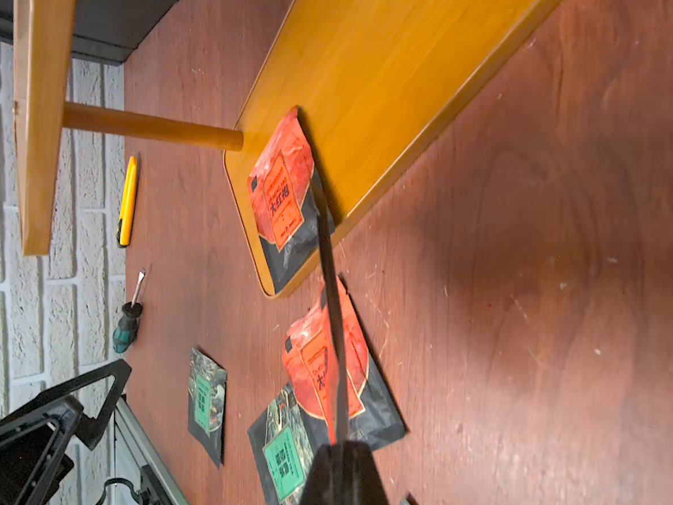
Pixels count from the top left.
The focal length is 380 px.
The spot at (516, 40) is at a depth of 14.2cm.
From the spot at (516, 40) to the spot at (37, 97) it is 17.1cm.
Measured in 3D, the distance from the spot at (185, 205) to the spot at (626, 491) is 41.6cm.
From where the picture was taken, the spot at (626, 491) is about 12.4cm away.
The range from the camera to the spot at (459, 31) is 15.4cm.
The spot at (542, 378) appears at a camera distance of 14.3cm.
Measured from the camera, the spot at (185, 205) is 42.5cm away.
